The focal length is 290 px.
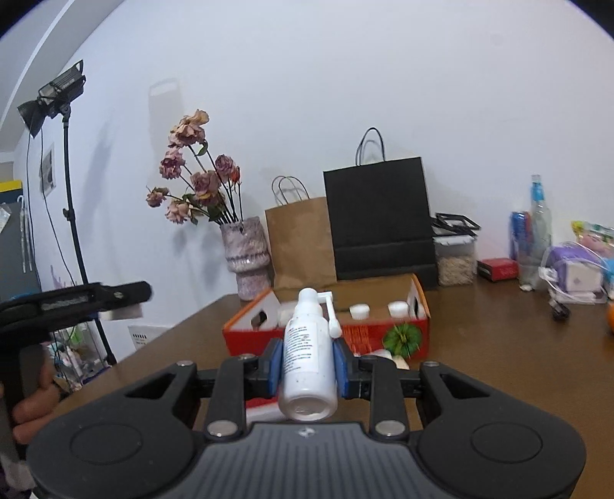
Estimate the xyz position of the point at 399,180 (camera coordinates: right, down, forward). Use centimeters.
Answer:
(21.9, -23.1, 63.6)

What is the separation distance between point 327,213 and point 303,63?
0.501m

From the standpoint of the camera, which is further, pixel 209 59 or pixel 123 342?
pixel 123 342

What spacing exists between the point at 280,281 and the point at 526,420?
83.2 cm

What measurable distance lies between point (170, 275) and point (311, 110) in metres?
0.852

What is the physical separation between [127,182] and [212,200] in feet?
2.266

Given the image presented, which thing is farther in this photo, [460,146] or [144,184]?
[144,184]

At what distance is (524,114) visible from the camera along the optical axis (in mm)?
539

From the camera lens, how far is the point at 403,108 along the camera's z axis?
667 mm

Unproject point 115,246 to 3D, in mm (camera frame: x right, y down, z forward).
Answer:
(-979, -155, 1203)

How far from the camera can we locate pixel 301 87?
0.738 meters

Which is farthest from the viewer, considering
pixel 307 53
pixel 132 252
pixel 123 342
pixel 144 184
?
pixel 123 342

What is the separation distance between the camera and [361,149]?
0.742m

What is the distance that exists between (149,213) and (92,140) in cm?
69.7

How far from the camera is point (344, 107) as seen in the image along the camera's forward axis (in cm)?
71.9

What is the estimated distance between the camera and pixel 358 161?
0.755 metres

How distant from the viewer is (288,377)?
0.116m

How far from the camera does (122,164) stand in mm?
1054

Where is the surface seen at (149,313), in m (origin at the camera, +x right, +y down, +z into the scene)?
(-0.774, 0.176, 1.235)

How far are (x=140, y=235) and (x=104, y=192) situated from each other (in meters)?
0.382

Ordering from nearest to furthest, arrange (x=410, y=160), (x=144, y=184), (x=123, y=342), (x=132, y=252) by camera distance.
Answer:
(x=410, y=160), (x=144, y=184), (x=132, y=252), (x=123, y=342)

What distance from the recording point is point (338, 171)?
0.686 m

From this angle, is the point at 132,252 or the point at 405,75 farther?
the point at 132,252
